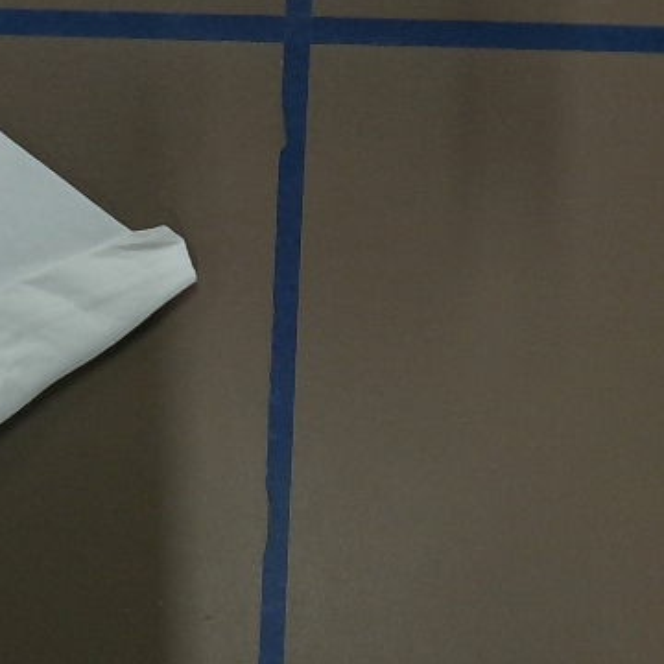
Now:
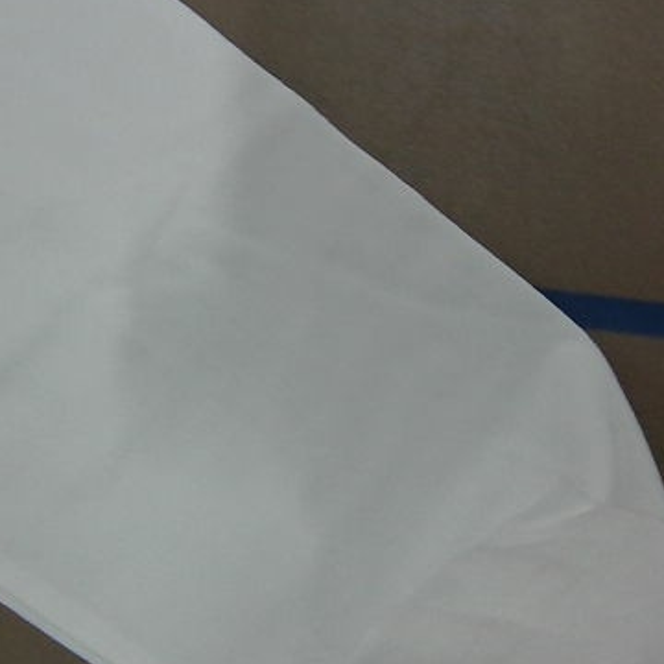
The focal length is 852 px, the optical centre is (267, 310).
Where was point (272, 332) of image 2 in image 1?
out of view
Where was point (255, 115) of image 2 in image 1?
out of view
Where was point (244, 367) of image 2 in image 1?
out of view
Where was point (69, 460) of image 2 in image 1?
out of view
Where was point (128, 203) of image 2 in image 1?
out of view
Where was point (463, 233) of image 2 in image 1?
out of view
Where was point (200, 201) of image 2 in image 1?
out of view
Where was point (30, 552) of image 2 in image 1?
out of view
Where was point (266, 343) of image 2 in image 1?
out of view
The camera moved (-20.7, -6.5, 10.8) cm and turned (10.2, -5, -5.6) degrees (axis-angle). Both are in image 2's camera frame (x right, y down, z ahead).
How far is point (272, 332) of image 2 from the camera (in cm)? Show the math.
In image 1: out of view, so can't triangulate
Estimated depth ≈ 25.9 cm
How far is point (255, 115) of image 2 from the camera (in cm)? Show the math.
In image 1: out of view, so can't triangulate
Estimated depth ≈ 26.7 cm
